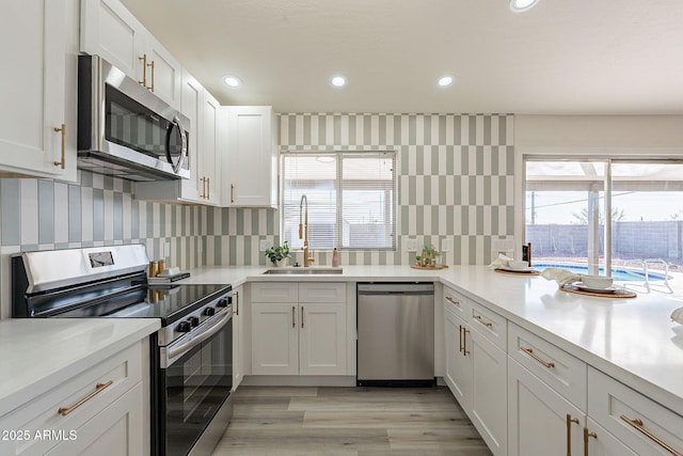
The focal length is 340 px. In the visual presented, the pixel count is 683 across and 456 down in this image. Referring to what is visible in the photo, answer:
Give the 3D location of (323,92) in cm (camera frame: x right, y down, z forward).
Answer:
(-15, -119, 297)

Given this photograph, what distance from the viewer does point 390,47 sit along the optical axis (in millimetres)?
2445

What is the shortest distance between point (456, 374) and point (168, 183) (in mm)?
2286

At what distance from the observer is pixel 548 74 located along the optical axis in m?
2.70

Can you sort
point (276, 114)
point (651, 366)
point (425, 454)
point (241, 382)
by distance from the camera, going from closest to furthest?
point (651, 366)
point (425, 454)
point (241, 382)
point (276, 114)

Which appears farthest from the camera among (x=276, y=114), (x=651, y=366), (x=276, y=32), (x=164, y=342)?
(x=276, y=114)

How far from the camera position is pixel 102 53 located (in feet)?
4.70

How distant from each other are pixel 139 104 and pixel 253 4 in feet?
3.36

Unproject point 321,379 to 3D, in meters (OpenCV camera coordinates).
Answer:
(-0.16, 1.22, 2.72)

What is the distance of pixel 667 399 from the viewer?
749mm

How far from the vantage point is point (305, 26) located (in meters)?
2.27

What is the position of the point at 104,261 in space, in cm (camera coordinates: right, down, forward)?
(-125, 17, 178)

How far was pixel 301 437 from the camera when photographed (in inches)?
81.0

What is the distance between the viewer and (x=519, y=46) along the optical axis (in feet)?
7.95

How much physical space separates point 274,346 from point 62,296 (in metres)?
1.50

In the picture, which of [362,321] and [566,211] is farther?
[566,211]

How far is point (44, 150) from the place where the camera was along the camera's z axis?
1148 millimetres

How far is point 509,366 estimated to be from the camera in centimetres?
153

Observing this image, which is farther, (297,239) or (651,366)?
(297,239)

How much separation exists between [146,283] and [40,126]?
124 centimetres

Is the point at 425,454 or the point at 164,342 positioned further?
the point at 425,454

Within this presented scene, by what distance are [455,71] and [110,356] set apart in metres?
2.84

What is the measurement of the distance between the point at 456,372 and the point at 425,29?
2.35 meters
